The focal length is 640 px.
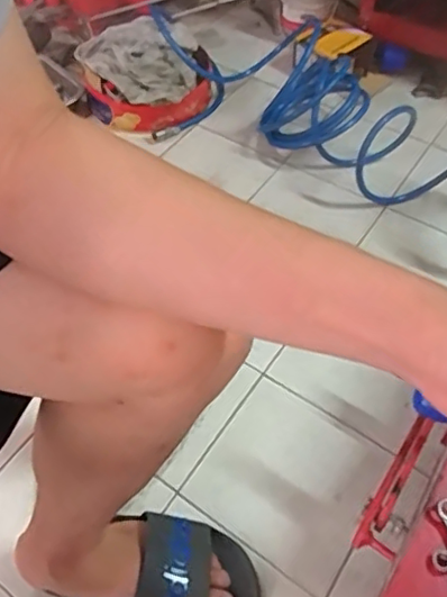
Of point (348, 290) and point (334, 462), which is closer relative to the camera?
point (348, 290)

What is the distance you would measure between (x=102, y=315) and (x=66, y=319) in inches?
0.89

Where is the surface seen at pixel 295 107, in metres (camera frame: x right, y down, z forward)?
(0.137, -0.363, 1.196)

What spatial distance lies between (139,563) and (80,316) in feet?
1.48

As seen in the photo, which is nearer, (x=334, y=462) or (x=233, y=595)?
(x=233, y=595)

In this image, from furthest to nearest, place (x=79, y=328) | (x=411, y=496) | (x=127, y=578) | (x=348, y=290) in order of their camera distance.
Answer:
(x=411, y=496)
(x=127, y=578)
(x=79, y=328)
(x=348, y=290)

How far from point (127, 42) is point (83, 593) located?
95.0cm

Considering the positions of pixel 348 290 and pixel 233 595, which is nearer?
pixel 348 290

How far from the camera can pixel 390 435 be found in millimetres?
875

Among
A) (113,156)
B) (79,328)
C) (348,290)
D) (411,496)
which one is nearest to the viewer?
(348,290)

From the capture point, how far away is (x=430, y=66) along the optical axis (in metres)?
1.25

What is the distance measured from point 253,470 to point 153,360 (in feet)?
1.68

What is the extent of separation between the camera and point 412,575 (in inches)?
23.85

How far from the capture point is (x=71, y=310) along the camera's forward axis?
0.35 metres

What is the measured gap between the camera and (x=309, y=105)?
3.830ft

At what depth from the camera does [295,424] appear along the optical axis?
0.87m

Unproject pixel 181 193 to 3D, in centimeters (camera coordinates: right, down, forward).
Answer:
(-2.1, -5.3, 31.8)

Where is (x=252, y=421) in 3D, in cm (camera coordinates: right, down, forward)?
(3.5, 15.7, 87.4)

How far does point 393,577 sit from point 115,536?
28.6 centimetres

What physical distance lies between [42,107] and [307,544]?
629 mm

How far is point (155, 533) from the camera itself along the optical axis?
742 mm

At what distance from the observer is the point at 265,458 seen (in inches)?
33.30

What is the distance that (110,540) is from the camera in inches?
28.10
